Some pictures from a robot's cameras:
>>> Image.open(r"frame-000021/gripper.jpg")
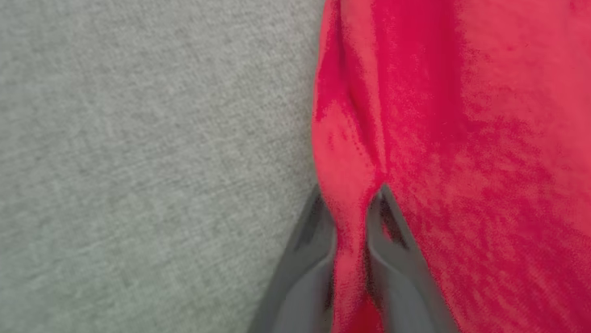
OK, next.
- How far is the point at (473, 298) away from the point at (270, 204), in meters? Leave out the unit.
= 0.052
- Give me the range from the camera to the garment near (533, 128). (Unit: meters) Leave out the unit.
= 0.091
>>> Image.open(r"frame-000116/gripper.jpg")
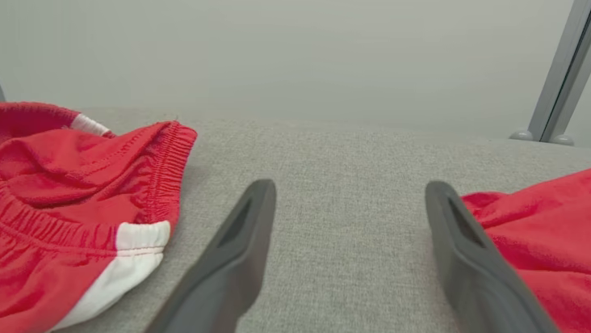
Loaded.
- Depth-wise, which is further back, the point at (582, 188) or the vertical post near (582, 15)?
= vertical post near (582, 15)
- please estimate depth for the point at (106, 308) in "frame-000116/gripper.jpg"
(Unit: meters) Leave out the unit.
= 0.195
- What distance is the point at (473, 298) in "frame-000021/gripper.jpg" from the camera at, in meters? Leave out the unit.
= 0.083
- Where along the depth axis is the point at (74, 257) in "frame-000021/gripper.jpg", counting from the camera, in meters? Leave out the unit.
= 0.092
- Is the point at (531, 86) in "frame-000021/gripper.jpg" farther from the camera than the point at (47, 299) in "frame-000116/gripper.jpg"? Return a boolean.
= false
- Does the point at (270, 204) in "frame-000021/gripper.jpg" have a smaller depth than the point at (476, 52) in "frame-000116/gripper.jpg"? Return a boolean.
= true
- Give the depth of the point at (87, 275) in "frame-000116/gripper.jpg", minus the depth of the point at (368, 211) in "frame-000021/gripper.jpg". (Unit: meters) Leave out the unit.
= 0.092
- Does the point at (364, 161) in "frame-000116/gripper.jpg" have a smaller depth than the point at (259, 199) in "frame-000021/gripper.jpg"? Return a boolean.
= false
